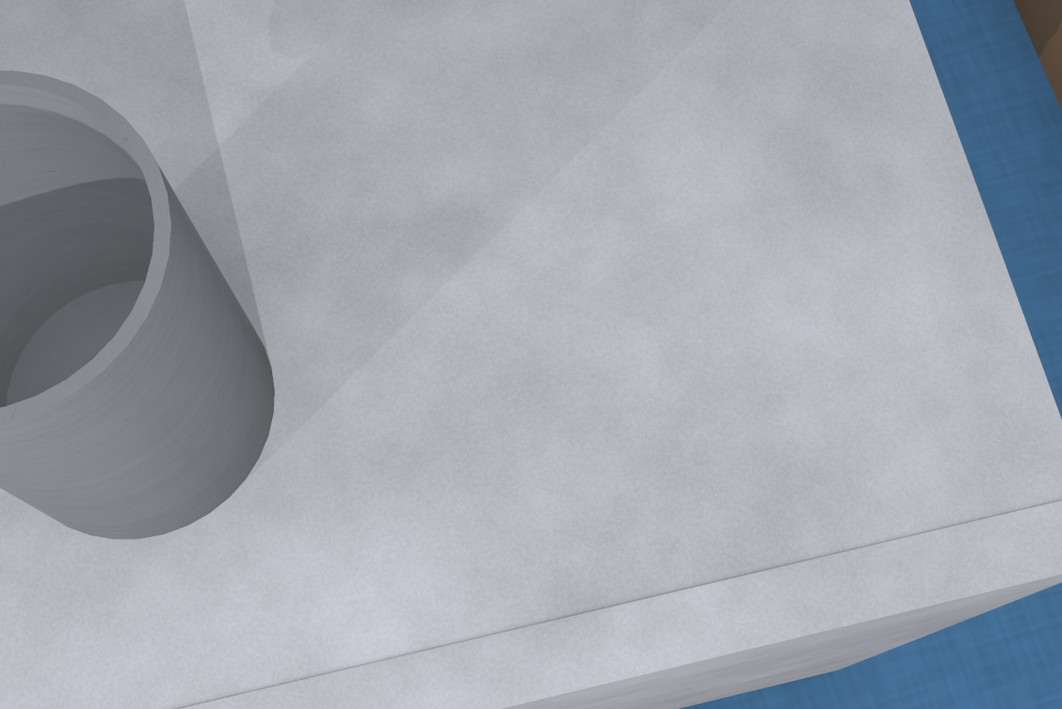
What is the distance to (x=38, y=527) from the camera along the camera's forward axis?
33.6 cm

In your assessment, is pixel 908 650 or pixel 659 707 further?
pixel 908 650

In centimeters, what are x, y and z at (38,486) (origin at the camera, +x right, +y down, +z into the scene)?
(-10.0, 2.7, 27.7)

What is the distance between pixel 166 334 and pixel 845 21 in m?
0.22

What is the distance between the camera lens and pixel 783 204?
363 millimetres

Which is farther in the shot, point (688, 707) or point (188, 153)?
point (688, 707)

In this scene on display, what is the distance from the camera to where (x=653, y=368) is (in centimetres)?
34.9

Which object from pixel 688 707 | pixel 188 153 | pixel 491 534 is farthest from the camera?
pixel 688 707

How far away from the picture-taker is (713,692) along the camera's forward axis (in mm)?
538

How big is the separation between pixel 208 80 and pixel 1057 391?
18.43 inches

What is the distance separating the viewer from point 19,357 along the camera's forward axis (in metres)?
0.34

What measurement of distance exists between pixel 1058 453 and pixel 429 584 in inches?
6.32

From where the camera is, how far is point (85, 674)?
0.33 metres

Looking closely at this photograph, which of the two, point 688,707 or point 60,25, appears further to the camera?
point 688,707

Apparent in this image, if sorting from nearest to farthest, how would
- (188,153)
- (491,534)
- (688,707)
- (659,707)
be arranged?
(491,534), (188,153), (659,707), (688,707)

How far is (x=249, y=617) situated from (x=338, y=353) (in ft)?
0.23

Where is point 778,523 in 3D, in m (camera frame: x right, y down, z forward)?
(0.061, 0.042, 0.336)

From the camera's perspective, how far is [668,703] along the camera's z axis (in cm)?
53.6

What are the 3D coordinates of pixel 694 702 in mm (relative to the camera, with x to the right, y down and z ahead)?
(72, 153, 599)

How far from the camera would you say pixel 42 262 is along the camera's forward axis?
32.6cm

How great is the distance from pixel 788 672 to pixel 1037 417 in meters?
0.20

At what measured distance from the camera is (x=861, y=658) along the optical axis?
1.845 feet

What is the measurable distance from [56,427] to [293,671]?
0.11 metres
